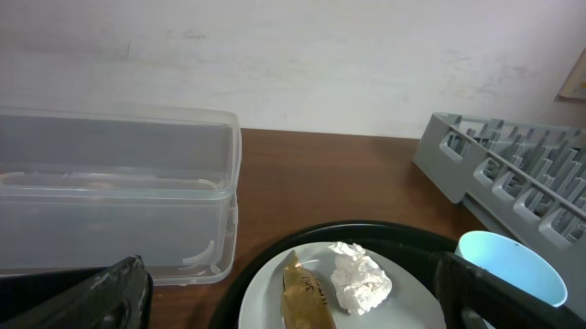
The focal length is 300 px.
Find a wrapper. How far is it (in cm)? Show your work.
Position in the image: (302, 297)
Edge pixels: (281, 303), (321, 288)
Span in pixels = √((321 − 281)² + (303 − 288)²) = 43 px
Real span ≈ 3.7 cm
Depth = focal length × real span / span in pixels = 300 × 3.7 / 43 = 25.8 cm
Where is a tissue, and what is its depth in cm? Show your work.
Position in the image: (360, 276)
Edge pixels: (335, 257), (377, 306)
Span in pixels = √((377 − 335)² + (306 − 257)²) = 65 px
Real span ≈ 6.2 cm
Depth = focal length × real span / span in pixels = 300 × 6.2 / 65 = 28.6 cm
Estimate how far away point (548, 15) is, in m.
0.634
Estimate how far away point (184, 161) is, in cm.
42.1
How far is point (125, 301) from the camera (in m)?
0.084
